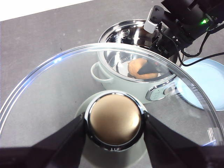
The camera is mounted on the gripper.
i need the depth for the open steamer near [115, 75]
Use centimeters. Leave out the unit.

38.9

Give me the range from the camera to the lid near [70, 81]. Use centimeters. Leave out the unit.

53.1

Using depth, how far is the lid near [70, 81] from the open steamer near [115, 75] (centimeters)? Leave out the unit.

20.7

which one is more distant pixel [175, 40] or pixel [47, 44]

pixel [47, 44]

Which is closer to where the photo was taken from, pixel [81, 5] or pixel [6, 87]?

pixel [6, 87]

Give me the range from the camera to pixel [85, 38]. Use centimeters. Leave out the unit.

65.6

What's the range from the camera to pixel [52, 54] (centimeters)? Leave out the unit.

61.4

